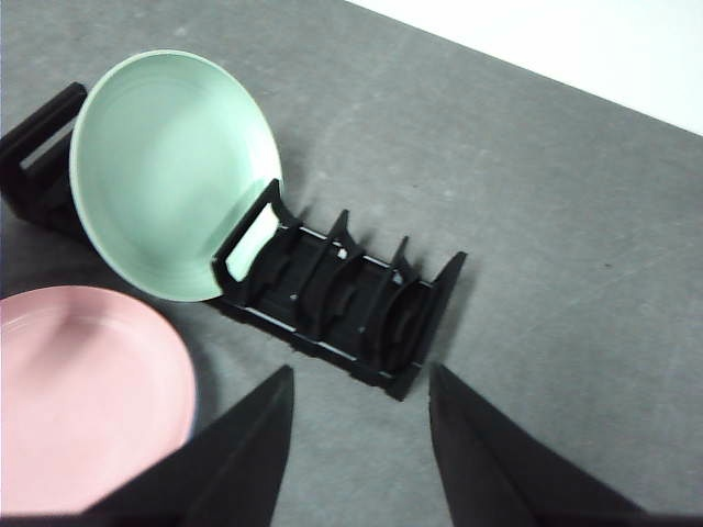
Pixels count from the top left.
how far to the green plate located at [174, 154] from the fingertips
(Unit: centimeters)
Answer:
35.1cm
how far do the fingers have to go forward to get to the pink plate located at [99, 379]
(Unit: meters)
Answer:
0.234m
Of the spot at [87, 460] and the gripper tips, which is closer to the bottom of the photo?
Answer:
The spot at [87, 460]
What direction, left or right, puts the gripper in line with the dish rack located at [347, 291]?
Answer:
Left
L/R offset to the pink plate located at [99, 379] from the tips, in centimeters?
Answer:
20.9cm to the left
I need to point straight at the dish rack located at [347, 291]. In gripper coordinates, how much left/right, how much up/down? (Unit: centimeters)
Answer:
1.2cm to the left; 12.2cm down
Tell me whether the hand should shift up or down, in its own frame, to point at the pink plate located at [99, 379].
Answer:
Down
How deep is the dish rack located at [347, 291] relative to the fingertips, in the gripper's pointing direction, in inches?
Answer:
12.5in
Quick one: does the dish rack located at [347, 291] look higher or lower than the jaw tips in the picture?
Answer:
Higher
